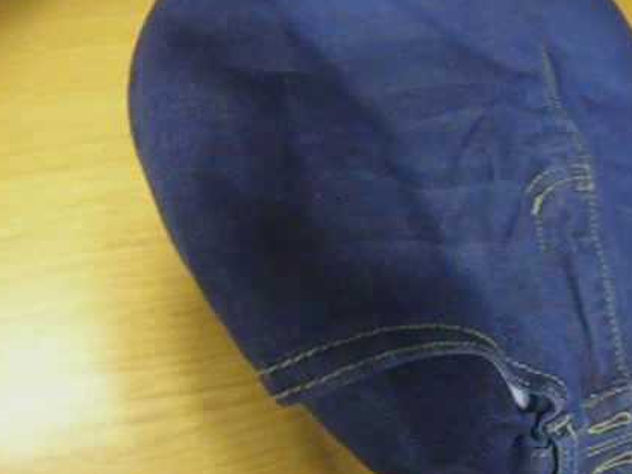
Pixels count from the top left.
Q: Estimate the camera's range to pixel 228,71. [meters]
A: 0.154m
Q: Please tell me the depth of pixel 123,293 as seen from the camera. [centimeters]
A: 14.0cm
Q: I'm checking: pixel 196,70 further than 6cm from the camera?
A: yes
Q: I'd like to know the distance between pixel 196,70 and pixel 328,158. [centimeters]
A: 5.8cm
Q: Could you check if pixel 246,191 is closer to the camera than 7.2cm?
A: no
